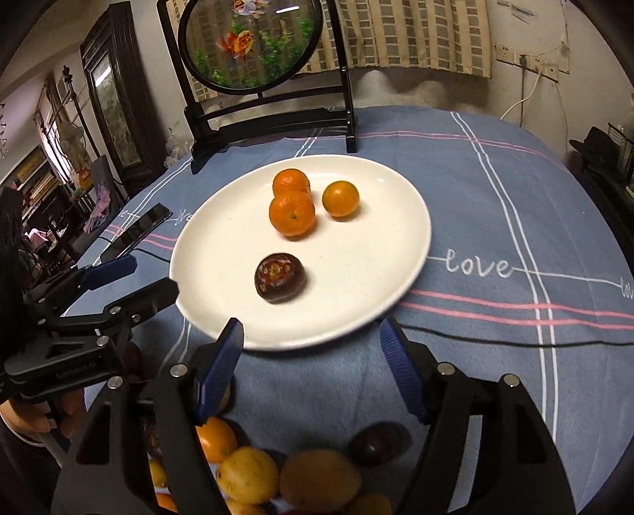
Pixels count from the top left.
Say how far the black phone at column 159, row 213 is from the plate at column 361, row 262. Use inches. 13.7 inches
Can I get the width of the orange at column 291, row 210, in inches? 1.7 inches
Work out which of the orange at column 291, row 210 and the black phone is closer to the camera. the orange
